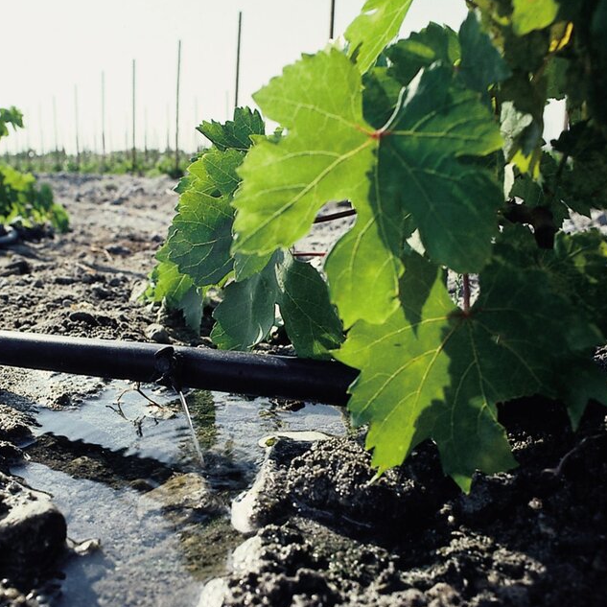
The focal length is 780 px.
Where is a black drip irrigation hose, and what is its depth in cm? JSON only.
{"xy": [37, 345], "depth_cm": 46.6}
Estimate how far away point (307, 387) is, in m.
0.411
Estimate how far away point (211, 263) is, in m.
0.436
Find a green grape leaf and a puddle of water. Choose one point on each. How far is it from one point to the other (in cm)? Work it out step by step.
Green grape leaf: pixel (469, 363), depth ≈ 30.8 cm
Puddle of water: pixel (151, 518), depth ≈ 36.9 cm
Gap across the image ≈ 15.2 cm
Depth gap = 36.9 − 30.8 = 6.1 cm
Distance = √(gap across the image² + depth gap²) = √(15.2² + 6.1²) = 16.4 cm
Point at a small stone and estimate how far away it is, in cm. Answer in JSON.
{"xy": [21, 542], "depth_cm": 31.9}
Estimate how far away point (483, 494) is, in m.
0.343
